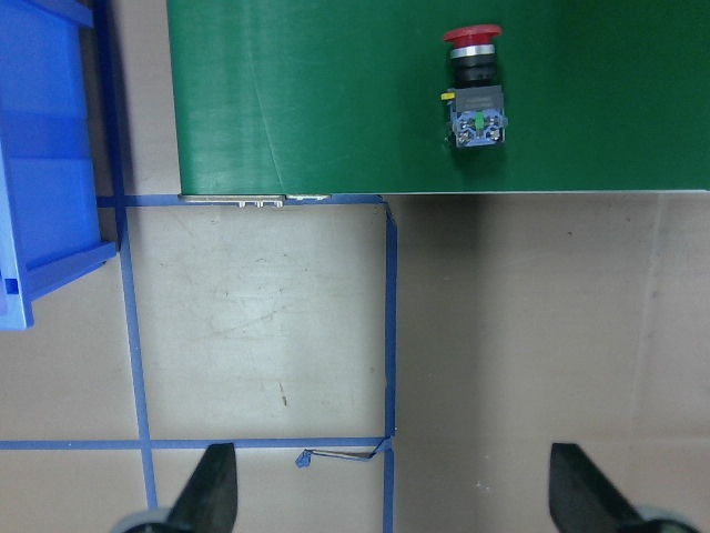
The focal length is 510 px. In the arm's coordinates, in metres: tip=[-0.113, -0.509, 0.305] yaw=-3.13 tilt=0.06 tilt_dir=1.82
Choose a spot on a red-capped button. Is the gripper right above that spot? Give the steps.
Red-capped button: pixel (469, 36)
Going straight down, the gripper lands at: (368, 271)
Error right in the image ~ 0.067 m
Error up in the image ~ 0.176 m
Image right, in the arm's axes = (cos(yaw), sin(yaw)) = (cos(-3.13), sin(-3.13)) = (-1.000, -0.012)
Image up, in the arm's axes = (-sin(yaw), cos(yaw)) = (0.012, -1.000)
Move = error right * image right + error up * image up = 0.067 * (-1.000, -0.012) + 0.176 * (0.012, -1.000) = (-0.065, -0.177) m
New position = tip + move = (-0.113, -0.509) + (-0.065, -0.177) = (-0.178, -0.686) m
Distance to move = sqrt((-0.065)**2 + (-0.177)**2) = 0.189 m
Lined up (within 0.02 m)? 0.189 >= 0.02, so no
